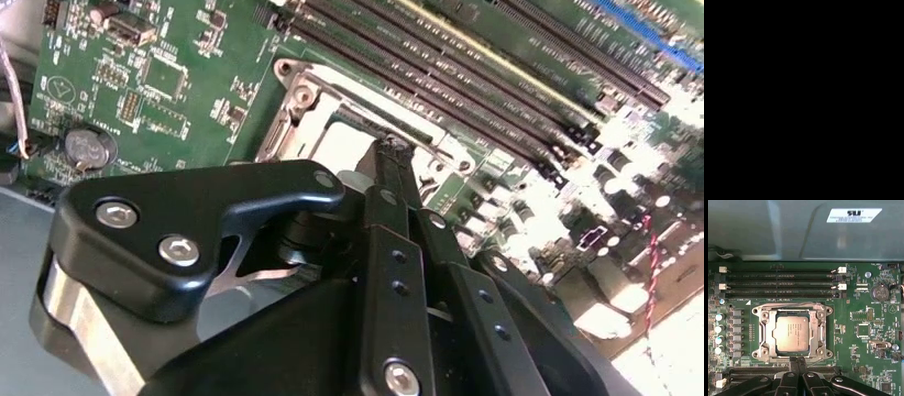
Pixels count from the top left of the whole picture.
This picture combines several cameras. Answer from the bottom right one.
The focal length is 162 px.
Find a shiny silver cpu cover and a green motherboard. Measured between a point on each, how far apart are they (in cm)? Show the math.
Shiny silver cpu cover: pixel (767, 336), depth ~ 20.0 cm
Green motherboard: pixel (861, 319), depth ~ 20.9 cm
Difference across the image ~ 12.3 cm
Depth difference = 20.9 - 20.0 = 0.9 cm
Straight-line distance = sqrt(difference across the image**2 + depth difference**2) = sqrt(12.3**2 + 0.9**2) = 12.3 cm
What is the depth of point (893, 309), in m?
0.210
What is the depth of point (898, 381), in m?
0.208
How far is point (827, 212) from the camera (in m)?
0.099
